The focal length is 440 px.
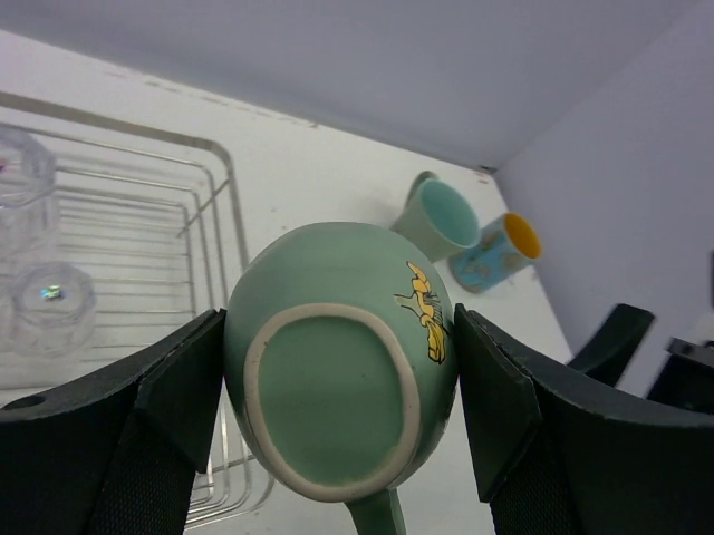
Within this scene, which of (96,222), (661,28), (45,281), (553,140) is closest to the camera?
(45,281)

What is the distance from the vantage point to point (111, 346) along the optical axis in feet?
1.203

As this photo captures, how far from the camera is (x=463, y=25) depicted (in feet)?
2.071

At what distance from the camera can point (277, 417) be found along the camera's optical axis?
0.112m

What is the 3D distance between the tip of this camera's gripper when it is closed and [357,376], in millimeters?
39

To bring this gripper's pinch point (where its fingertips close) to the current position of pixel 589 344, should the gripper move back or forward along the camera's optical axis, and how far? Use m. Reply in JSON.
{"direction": "forward", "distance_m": 0.106}

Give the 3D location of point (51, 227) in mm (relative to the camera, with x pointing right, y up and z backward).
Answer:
(-231, 32, -319)

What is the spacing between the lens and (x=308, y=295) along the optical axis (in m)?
0.114

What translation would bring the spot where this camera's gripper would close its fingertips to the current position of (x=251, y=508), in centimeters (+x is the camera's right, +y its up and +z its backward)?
(-8.7, -17.6, -21.5)

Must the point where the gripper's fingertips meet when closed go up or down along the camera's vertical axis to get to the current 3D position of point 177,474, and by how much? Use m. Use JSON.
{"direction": "down", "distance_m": 0.027}

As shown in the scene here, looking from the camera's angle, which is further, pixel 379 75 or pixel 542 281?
pixel 542 281

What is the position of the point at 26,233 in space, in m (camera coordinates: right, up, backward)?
(-0.236, 0.026, -0.300)

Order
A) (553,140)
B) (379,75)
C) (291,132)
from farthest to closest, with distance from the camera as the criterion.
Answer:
(553,140) → (379,75) → (291,132)

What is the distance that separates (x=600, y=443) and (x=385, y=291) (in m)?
0.067

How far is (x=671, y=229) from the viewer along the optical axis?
2.354ft

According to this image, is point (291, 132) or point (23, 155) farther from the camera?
point (291, 132)

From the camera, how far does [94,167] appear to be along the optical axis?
436 millimetres

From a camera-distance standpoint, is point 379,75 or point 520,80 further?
point 520,80

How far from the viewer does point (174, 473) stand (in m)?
0.106

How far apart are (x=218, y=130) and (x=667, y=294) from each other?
74.4 centimetres

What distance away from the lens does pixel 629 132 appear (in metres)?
0.779

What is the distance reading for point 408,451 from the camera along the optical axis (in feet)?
0.357

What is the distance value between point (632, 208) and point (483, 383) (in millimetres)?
802

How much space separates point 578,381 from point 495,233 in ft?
1.837

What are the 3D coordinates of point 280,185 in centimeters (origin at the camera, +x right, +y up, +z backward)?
(-10.9, 11.2, -57.0)

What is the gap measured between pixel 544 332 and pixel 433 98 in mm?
456

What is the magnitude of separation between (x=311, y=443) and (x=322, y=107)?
2.225 ft
